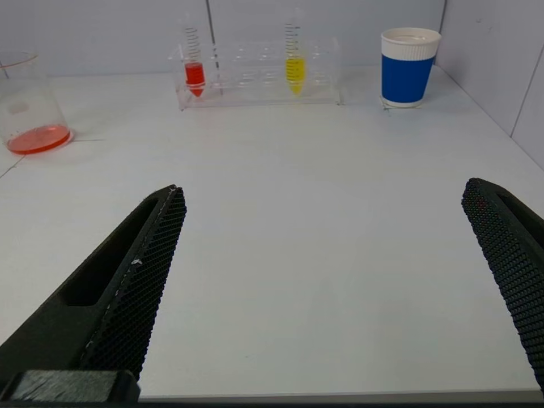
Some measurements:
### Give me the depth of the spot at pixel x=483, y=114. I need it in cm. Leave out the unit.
48.6

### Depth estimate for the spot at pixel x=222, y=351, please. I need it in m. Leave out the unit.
0.237

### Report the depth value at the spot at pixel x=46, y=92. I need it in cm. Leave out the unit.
46.4

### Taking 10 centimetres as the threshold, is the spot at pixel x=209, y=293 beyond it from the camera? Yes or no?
Yes.

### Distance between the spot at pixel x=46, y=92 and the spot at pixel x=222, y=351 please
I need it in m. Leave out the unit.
0.402

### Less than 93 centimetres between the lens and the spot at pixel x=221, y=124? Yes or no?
Yes.

